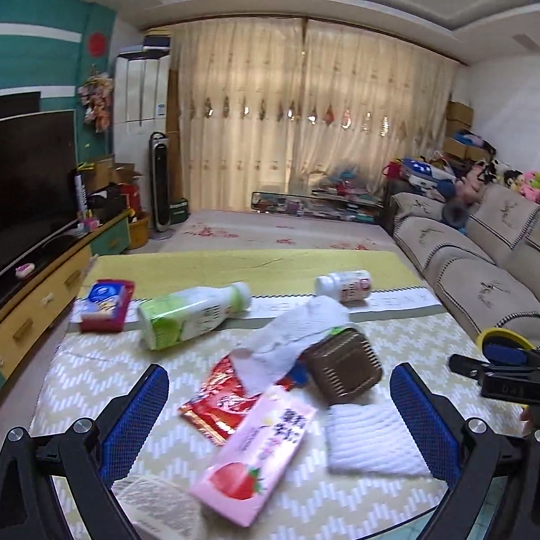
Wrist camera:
gripper opening for the brown ribbed box ... 6.9 centimeters.
far object the sofa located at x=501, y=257 vs the red foil wrapper ... The sofa.
more distant: the small white bottle located at x=345, y=284 or the red-and-blue packet ... The small white bottle.
Distance (the cloth-covered table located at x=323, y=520, the green-and-white bottle located at x=190, y=313) ... 25.8 centimeters.
